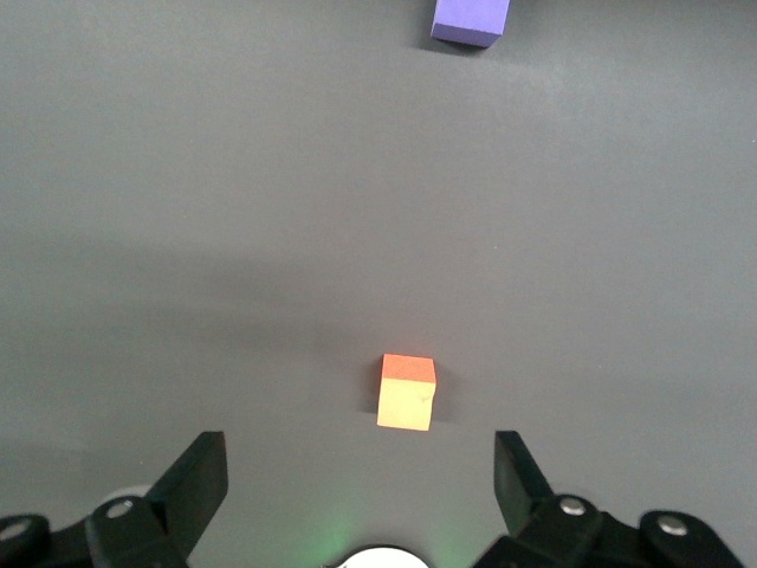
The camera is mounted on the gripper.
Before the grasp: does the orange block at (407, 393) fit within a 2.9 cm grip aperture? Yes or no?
No

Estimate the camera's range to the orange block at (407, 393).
Its depth is about 51.0 cm.

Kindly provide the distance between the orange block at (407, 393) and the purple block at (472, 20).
Around 37.4 cm.

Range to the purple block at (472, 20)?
It's roughly 40.2 cm from the lens.

